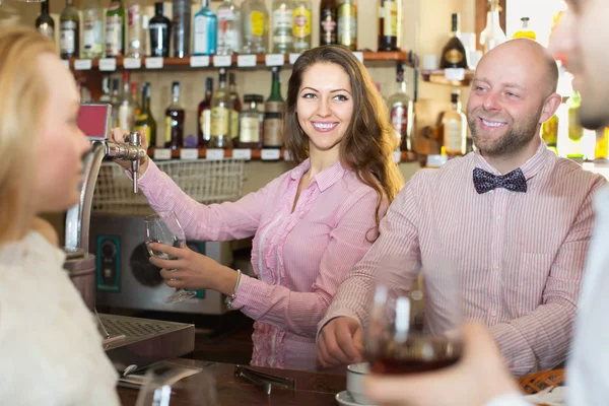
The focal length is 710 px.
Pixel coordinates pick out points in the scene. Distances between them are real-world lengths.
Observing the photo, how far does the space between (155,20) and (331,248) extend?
2.02 m

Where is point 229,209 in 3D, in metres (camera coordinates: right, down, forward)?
(-0.23, 0.02, 2.24)

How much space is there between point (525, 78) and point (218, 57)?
1710 mm

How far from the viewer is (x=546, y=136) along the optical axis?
3270 mm

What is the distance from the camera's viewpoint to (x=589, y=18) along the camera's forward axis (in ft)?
2.21

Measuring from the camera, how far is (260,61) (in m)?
3.20

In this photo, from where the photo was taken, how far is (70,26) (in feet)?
11.9

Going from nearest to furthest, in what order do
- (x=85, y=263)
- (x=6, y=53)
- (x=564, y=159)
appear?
(x=6, y=53), (x=85, y=263), (x=564, y=159)

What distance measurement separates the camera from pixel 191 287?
166 cm

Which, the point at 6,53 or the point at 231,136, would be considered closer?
the point at 6,53

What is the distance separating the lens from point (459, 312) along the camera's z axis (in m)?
0.61

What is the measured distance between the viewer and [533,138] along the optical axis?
6.18 feet

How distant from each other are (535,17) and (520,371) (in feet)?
8.06

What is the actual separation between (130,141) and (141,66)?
6.27ft

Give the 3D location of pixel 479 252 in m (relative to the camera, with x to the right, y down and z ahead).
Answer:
(0.45, 0.13, 1.84)

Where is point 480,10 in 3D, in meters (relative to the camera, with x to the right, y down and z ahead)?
(0.89, -0.98, 3.61)

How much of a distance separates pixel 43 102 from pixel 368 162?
1.47 meters

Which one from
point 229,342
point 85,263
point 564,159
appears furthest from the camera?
point 229,342

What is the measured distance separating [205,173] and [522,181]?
6.20 feet

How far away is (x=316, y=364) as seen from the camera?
189 cm

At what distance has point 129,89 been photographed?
370 centimetres

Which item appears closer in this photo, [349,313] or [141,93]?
[349,313]
